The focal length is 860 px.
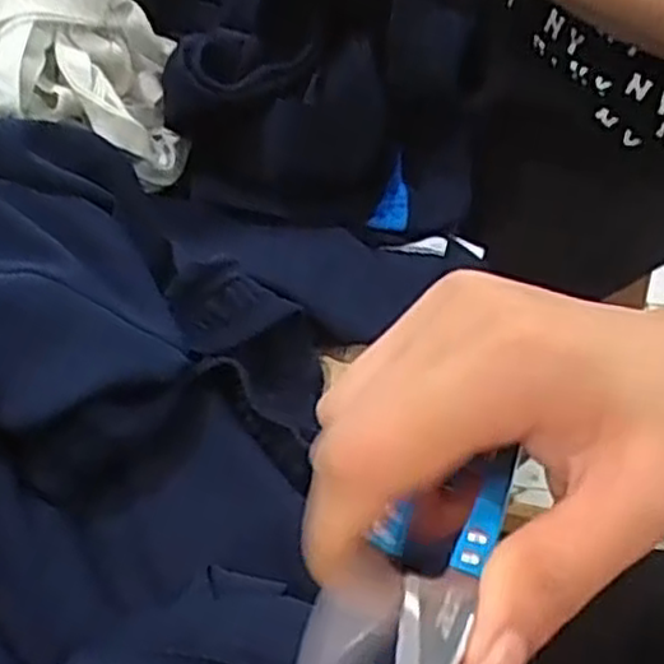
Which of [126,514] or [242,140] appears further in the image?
[242,140]

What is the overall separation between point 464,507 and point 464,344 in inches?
1.74

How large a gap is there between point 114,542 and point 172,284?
0.459 ft

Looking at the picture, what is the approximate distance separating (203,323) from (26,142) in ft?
0.432

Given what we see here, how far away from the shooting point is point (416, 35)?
54.1cm

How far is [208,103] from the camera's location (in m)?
0.544

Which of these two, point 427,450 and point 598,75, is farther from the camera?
point 598,75

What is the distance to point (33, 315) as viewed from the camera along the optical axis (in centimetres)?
38.5

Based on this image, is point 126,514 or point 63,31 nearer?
point 126,514

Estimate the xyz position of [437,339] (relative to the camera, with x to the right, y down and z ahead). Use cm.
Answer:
(2.4, 0.2, 19.6)

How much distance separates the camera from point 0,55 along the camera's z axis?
0.492 m

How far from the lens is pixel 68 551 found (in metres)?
0.385

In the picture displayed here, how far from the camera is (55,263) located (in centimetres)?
41.0

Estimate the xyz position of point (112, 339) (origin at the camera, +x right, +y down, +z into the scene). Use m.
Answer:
(-0.102, 0.003, 0.395)

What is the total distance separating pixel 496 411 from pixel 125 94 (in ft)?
1.480

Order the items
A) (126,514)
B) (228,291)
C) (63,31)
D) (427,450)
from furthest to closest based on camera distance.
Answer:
1. (63,31)
2. (228,291)
3. (126,514)
4. (427,450)

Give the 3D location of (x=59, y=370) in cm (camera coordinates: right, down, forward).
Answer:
(-12.2, 1.7, 37.9)

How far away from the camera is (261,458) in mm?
411

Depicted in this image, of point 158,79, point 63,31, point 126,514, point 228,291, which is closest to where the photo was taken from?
point 126,514

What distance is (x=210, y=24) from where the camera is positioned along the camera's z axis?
2.440 feet

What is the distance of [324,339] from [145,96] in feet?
0.696

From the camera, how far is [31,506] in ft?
1.267

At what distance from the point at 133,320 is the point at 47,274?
0.149 ft
